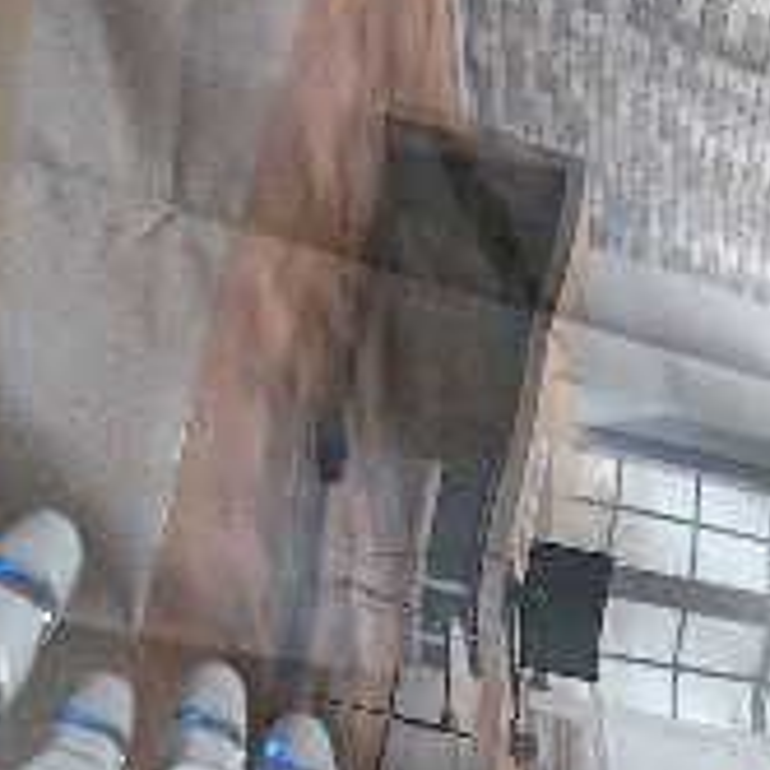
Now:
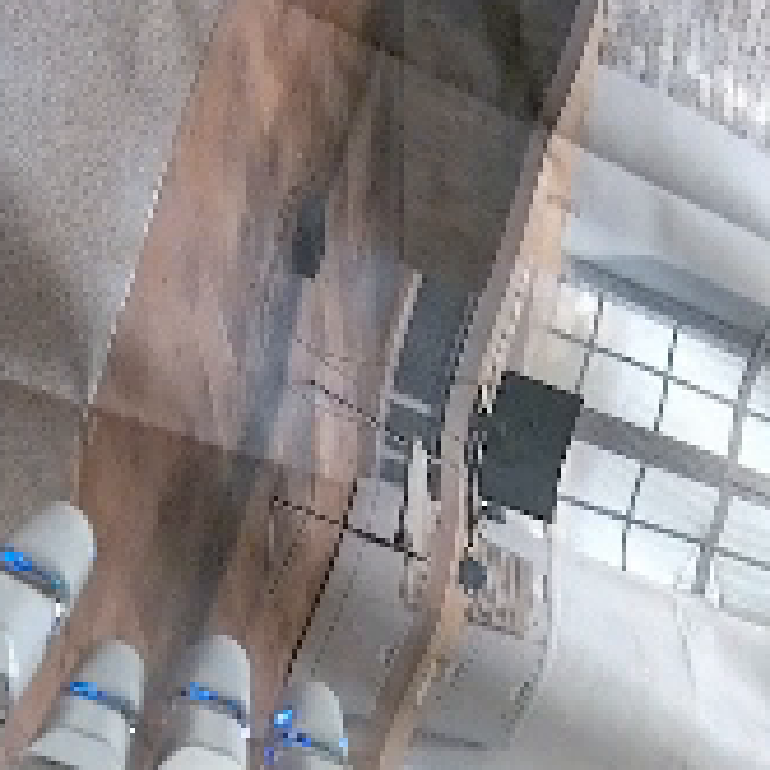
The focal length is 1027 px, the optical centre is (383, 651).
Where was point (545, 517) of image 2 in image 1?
[590, 677]
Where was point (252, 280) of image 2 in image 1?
[281, 495]
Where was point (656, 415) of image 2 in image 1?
[689, 562]
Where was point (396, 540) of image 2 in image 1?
[443, 721]
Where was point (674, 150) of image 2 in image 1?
[674, 314]
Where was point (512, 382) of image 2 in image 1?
[542, 551]
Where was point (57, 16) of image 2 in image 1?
[82, 287]
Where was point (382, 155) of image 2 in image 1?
[393, 362]
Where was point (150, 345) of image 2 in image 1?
[190, 570]
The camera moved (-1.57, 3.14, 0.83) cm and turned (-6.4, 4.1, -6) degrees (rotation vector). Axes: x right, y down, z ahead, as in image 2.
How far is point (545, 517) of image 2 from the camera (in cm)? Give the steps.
In image 1: (590, 677)
Lens distortion: small, but non-square pixels can throw off triangulation
Estimated depth ~ 63.8 cm
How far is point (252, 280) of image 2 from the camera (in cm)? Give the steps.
In image 1: (281, 495)
Lens distortion: small, but non-square pixels can throw off triangulation
Estimated depth ~ 55.4 cm
